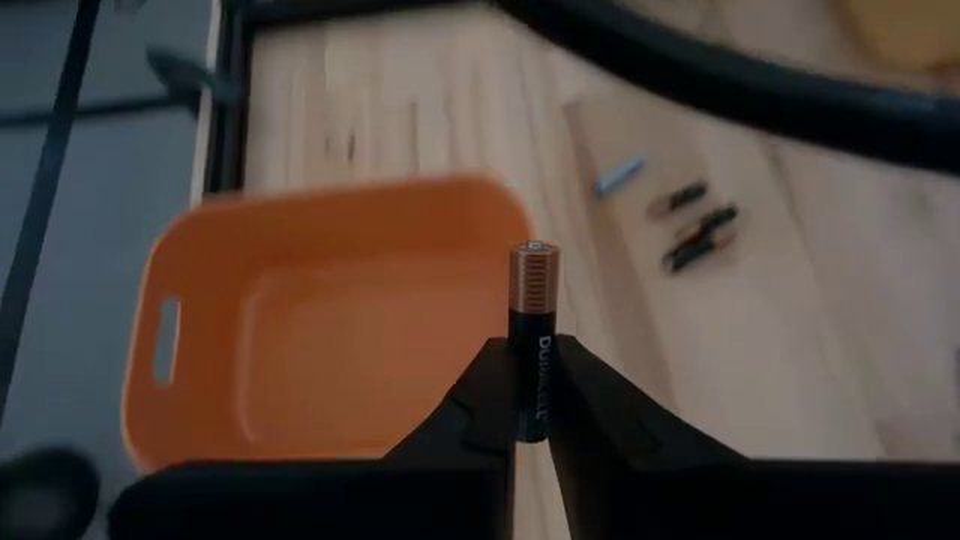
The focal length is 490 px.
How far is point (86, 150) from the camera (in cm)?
139.0
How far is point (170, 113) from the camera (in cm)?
142.6
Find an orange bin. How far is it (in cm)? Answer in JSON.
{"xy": [338, 285], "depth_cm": 32.4}
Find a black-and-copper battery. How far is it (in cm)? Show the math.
Position in the image: (534, 255)
Edges: (528, 441), (535, 241)
Span in the image = √((535 − 528)² + (441 − 241)²) = 200 px
Real span ≈ 4.0 cm
Distance = focal length × real span ÷ span in the image = 490 × 4.0 ÷ 200 = 9.8 cm
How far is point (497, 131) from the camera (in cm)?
36.3
